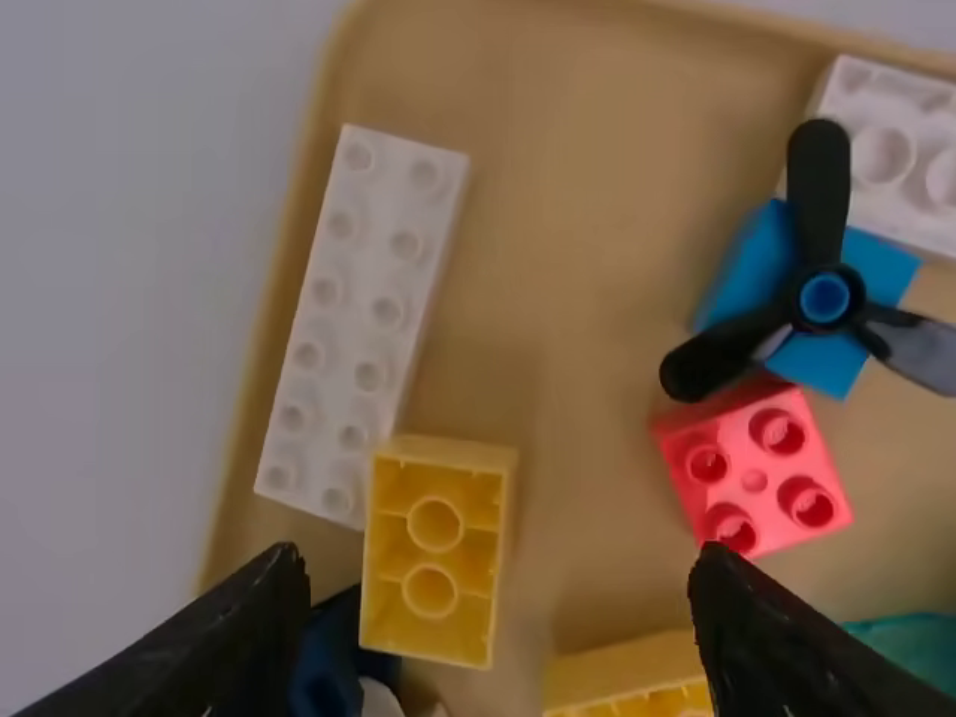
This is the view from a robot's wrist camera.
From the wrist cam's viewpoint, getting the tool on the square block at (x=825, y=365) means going up.
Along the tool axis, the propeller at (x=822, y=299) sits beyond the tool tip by 3.7 centimeters.
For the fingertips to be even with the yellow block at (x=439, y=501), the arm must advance 3.6 centimeters.
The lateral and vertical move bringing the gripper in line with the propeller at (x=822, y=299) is 6.4 centimeters right and 3.4 centimeters up.
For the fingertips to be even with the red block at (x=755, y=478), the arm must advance 3.0 centimeters.
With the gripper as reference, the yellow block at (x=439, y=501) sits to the left.
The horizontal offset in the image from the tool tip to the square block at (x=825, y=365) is 6.8 centimeters right.
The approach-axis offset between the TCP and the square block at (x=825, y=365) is 3.7 centimeters.
